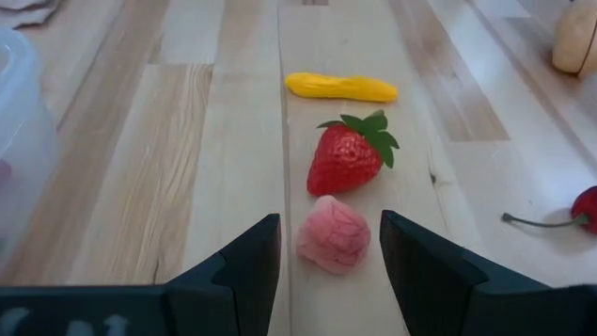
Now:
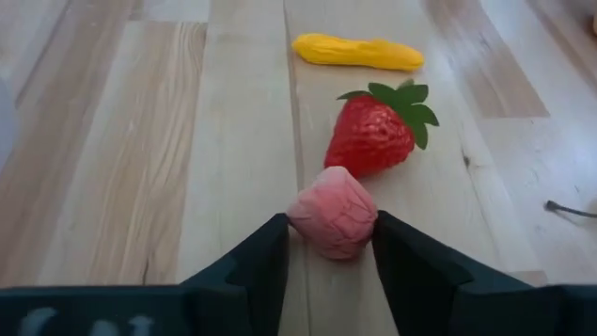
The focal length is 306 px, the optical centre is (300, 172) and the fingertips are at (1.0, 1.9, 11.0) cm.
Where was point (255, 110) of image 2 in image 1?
[251, 137]
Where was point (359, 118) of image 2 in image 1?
[333, 142]
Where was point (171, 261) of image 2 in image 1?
[177, 262]
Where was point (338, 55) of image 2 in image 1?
[323, 89]
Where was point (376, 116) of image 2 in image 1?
[346, 141]
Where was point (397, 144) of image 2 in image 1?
[364, 164]
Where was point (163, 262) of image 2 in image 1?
[170, 262]
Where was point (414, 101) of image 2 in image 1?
[378, 128]
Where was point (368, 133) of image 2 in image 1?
[339, 155]
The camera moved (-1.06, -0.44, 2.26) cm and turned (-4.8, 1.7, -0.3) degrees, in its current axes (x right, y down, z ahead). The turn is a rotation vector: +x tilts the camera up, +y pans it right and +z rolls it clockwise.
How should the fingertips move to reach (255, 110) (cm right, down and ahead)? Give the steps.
In image 1: (251, 137)
Lens distortion: small
Without the rotation = (251, 137) rotated by (4.8, -1.7, 0.3) degrees = (241, 110)
Shift in x = 241 - 255 = -14 px
Pixels from centre = 241 - 300 = -59 px
Depth = (focal length * move right - pixels from centre * move ahead) / shift = (306 * (-1.06) - (-59) * 2.26) / (-14) = (-324.36 - (-133.34)) / (-14) = -191.02 / (-14) = 13.6 cm
Right of the camera = (x - centre x) * depth / focal length = (255 - 300) * 13.6 / 306 = -2.0 cm
Down from the camera = (y - centre y) * depth / focal length = (110 - 172) * 13.6 / 306 = -2.8 cm
Offset = (right, down, depth) - fingertips = (-2.0, -2.8, 13.6) - (1.0, 1.9, 11.0) = (-3.0, -4.7, 2.6) cm
If I closed now, would that point be between the fingertips? no
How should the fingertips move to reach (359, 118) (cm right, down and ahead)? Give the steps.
In image 1: (333, 142)
Lens distortion: small
Without the rotation = (333, 142) rotated by (4.8, -1.7, 0.3) degrees = (324, 116)
Shift in x = 324 - 359 = -35 px
Pixels from centre = 324 - 300 = 24 px
Depth = (focal length * move right - pixels from centre * move ahead) / shift = (306 * (-1.06) - 24 * 2.26) / (-35) = (-324.36 - 54.24) / (-35) = -378.6 / (-35) = 10.8 cm
Right of the camera = (x - centre x) * depth / focal length = (359 - 300) * 10.8 / 306 = 2.1 cm
Down from the camera = (y - centre y) * depth / focal length = (118 - 172) * 10.8 / 306 = -1.9 cm
Offset = (right, down, depth) - fingertips = (2.1, -1.9, 10.8) - (1.0, 1.9, 11.0) = (1.1, -3.8, -0.2) cm
If I closed now, would that point be between the fingertips? no
